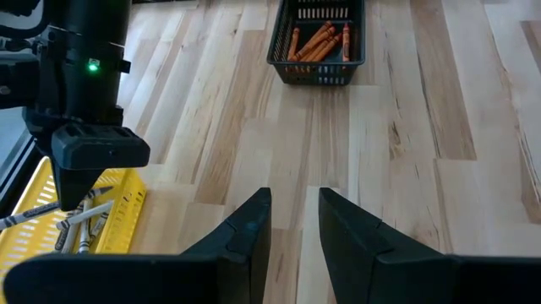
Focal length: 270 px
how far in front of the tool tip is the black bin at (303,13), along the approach Close to 36.7cm.
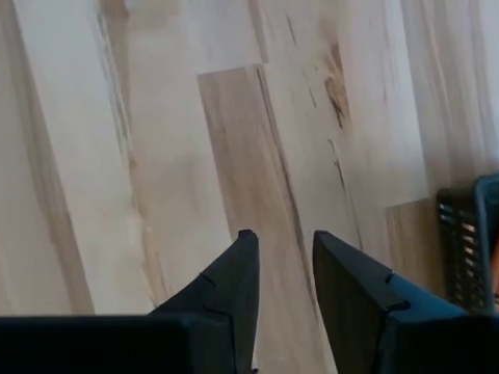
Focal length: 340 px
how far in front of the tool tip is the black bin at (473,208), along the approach Close to 6.3cm.
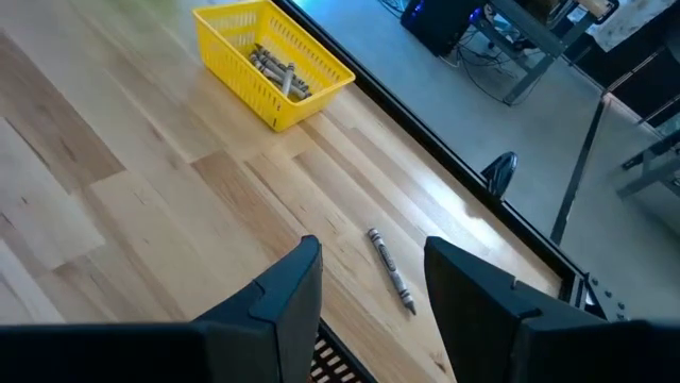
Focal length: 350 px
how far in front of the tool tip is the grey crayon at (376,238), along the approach Close to 21.3cm.
